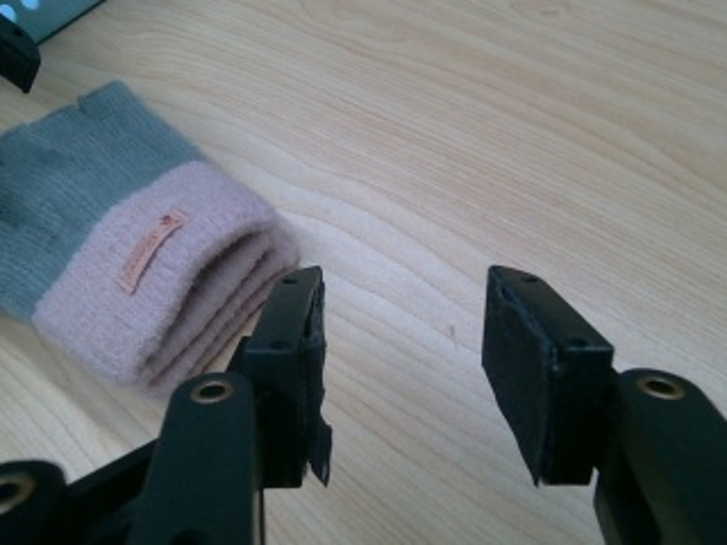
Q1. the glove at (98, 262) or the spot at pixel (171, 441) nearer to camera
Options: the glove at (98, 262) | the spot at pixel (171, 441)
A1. the spot at pixel (171, 441)

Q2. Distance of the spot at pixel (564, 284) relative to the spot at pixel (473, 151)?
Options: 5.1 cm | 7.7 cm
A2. 7.7 cm

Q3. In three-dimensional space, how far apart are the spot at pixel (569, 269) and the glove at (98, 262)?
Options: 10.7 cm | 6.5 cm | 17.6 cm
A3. 17.6 cm

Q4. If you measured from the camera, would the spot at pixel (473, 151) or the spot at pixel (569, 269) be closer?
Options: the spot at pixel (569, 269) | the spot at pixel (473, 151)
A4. the spot at pixel (569, 269)

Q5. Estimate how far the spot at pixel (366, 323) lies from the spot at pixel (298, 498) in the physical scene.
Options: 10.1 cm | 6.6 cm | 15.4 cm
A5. 6.6 cm

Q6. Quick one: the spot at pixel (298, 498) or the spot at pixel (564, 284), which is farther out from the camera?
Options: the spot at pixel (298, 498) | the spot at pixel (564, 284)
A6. the spot at pixel (564, 284)

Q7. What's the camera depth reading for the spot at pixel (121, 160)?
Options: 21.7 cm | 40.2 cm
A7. 21.7 cm

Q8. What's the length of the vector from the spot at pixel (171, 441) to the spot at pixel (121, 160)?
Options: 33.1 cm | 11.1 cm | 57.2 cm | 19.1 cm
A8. 19.1 cm

